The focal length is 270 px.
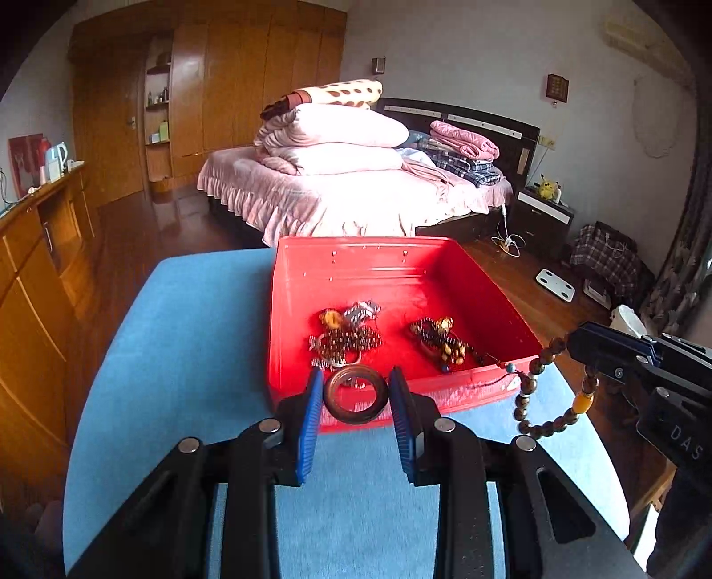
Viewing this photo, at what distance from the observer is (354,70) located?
2641mm

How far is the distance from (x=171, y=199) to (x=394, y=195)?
8.319 ft

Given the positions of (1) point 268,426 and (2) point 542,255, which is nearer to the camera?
(1) point 268,426

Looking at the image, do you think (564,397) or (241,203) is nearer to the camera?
(564,397)

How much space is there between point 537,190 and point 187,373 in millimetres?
2385

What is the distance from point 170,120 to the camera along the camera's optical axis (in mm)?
1944

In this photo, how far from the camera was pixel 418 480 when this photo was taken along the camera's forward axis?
6.7 centimetres

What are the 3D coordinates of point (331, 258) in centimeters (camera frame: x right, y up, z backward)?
(-3.3, 6.0, -36.4)

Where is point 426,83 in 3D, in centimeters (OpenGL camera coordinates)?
(74.5, 232.7, -212.6)

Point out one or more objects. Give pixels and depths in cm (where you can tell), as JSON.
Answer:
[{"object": "red box", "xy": [503, 307], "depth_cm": 27.8}, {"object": "dark brown bangle", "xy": [356, 401]}, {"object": "nightstand", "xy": [542, 214], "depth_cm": 161.5}, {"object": "blue table", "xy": [177, 356], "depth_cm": 24.9}]

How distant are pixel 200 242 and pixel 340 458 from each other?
1.763 m

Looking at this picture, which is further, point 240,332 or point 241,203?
point 241,203

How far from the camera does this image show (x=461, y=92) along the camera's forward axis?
1930 mm

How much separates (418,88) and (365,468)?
325.1cm

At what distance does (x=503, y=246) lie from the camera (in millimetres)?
1801

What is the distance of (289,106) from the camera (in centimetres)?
84.6

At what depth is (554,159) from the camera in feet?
5.313

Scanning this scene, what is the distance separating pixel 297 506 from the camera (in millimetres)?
159
